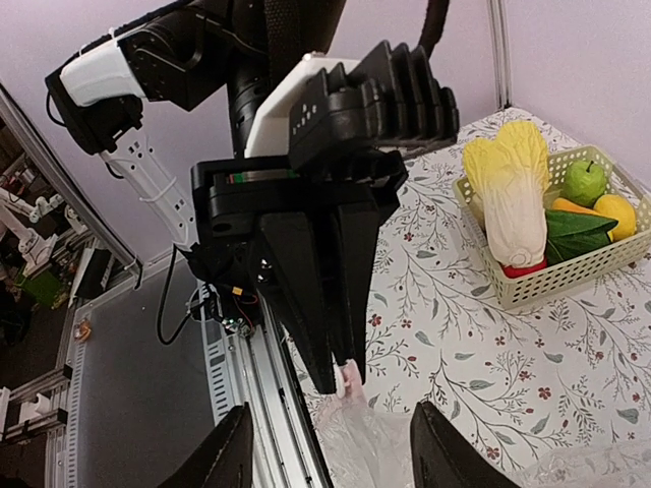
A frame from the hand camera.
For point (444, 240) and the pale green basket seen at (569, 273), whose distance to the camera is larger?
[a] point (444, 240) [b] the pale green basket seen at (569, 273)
[a] point (444, 240)
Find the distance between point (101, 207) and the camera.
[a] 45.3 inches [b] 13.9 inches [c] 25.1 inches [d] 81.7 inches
[c] 25.1 inches
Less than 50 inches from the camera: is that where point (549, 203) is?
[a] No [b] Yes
[b] Yes
